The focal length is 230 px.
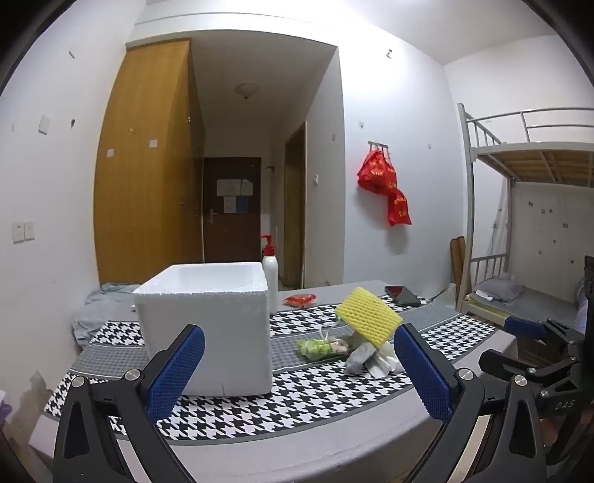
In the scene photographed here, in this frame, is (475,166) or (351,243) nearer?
(351,243)

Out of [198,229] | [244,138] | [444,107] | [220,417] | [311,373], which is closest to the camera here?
[220,417]

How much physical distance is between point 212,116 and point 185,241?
7.054 ft

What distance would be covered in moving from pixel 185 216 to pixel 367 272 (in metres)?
1.873

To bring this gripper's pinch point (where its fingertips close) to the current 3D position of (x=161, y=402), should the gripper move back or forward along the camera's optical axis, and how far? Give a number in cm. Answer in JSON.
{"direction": "back", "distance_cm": 6.8}

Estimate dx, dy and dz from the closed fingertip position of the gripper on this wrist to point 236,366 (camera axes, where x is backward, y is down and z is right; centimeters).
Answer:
(-13.1, 10.2, -7.9)

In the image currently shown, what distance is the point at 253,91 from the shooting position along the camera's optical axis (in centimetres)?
220.4

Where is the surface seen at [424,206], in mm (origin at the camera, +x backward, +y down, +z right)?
(-1836, -484, 1153)

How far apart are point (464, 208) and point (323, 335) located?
8.254 ft

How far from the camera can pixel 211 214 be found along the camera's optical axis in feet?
12.301

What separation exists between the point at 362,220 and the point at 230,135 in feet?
10.583

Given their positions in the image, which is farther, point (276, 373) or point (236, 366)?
point (276, 373)

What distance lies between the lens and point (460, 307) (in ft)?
4.271

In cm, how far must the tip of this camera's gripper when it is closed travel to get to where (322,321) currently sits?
42.0

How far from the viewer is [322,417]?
242 millimetres

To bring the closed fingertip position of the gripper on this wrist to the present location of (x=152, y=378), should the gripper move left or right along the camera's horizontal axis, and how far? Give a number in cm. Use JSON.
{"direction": "left", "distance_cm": 5.5}

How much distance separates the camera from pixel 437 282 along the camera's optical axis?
2.060 m

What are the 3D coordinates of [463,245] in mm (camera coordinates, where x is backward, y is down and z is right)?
(-2046, -148, 1808)

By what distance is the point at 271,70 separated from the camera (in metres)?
1.774

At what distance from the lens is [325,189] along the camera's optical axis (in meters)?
1.879

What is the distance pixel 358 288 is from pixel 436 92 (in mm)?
2727

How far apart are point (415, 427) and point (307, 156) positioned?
2.384m

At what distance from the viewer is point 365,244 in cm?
168.9

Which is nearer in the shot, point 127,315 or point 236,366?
point 236,366

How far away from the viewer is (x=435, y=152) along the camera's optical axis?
1799 mm

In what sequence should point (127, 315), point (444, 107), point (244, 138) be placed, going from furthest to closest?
point (244, 138), point (444, 107), point (127, 315)

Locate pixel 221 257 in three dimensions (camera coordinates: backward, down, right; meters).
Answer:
(-3.928, -0.027, -1.389)
